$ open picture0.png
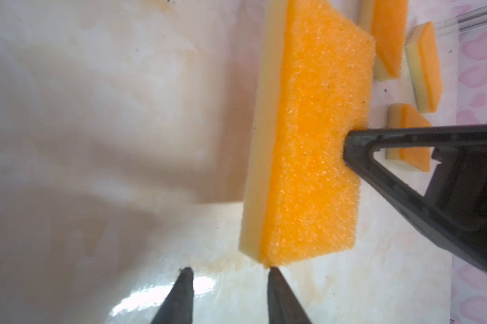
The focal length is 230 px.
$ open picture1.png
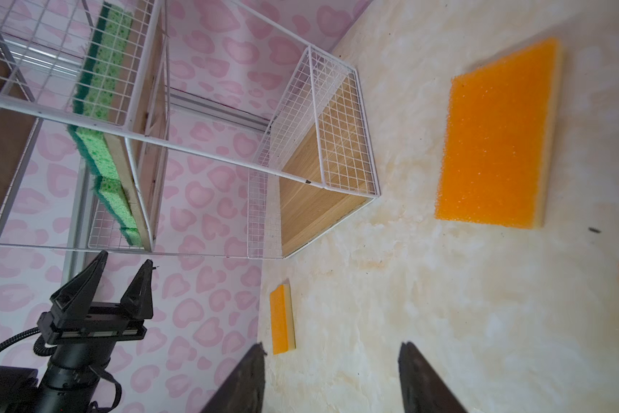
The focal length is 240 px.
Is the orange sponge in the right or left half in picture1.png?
right

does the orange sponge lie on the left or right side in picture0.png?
right

